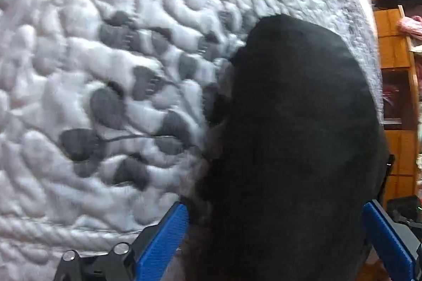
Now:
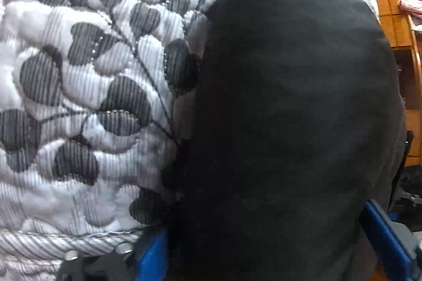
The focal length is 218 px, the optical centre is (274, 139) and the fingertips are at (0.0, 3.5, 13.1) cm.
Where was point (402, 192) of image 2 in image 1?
[399, 216]
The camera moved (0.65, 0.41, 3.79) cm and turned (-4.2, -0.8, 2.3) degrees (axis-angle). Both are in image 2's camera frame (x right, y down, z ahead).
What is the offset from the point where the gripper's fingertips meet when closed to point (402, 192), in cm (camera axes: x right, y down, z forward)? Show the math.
In image 1: (399, 216)
Lens distortion: too large to triangulate
Depth by eye: about 26.4 cm
Right of the camera: about 18.3 cm
Down from the camera: about 7.6 cm
Offset = (right, down, depth) - fingertips = (18.3, 7.6, 26.4) - (0.0, 3.5, 13.1) = (18.3, 4.1, 13.3) cm
Between the fingers? no
